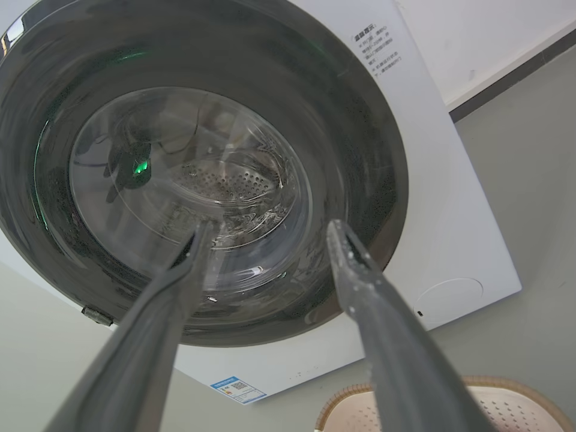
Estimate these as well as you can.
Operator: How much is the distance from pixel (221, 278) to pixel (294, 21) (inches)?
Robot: Estimated: 14.1 inches.
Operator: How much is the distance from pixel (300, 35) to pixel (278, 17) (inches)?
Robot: Estimated: 0.9 inches.
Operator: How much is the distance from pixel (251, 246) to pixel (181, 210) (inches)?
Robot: Estimated: 4.6 inches.
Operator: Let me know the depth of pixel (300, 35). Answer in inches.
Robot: It's 9.2 inches away.
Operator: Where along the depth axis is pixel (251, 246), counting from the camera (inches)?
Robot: 17.7 inches from the camera.
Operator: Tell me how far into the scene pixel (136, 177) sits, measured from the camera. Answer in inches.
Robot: It's about 15.1 inches away.
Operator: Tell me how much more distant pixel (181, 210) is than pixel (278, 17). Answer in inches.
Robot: Something like 7.7 inches.
